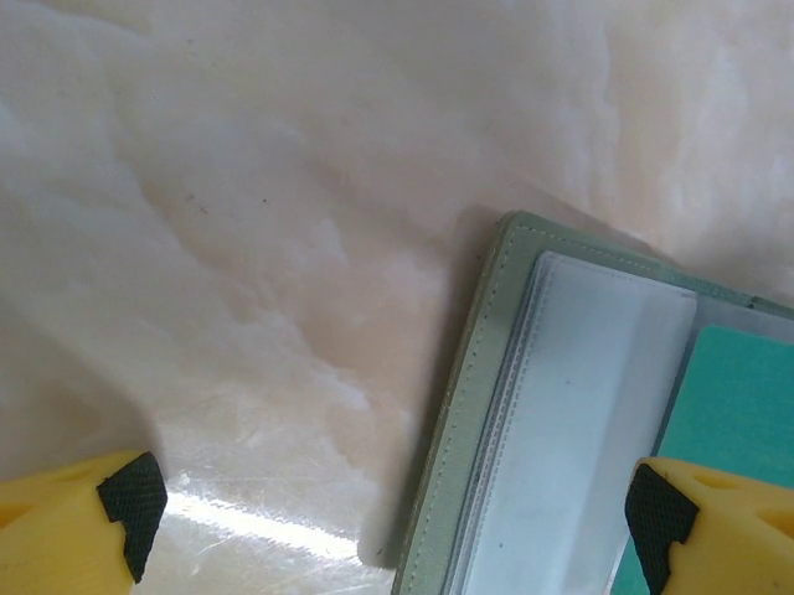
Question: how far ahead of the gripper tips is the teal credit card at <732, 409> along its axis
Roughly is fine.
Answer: 2 inches from the fingertips.

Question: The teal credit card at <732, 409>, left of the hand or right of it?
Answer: Right, judging by the image.

